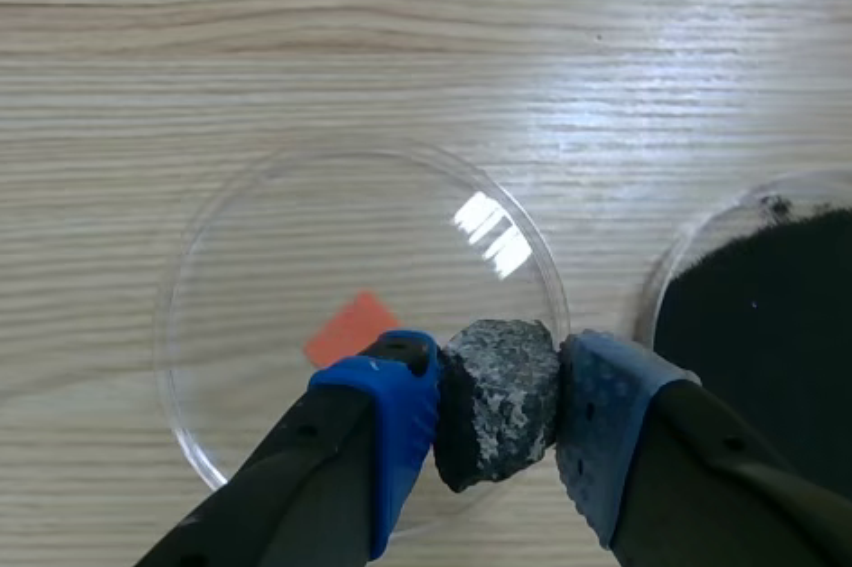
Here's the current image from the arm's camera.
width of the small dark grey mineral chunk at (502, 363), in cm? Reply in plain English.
To fit around the small dark grey mineral chunk at (502, 363), the fingers should spread 2.2 centimetres.

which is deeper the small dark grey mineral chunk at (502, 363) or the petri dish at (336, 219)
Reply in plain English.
Depth comparison of the small dark grey mineral chunk at (502, 363) and the petri dish at (336, 219): the farther is the petri dish.

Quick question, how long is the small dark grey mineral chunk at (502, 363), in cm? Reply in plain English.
The longest side of the small dark grey mineral chunk at (502, 363) is approximately 3.3 centimetres.

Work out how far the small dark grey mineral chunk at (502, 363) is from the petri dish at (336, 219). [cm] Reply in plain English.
The estimated distance from the petri dish at (336, 219) to the small dark grey mineral chunk at (502, 363) is 6.2 centimetres.

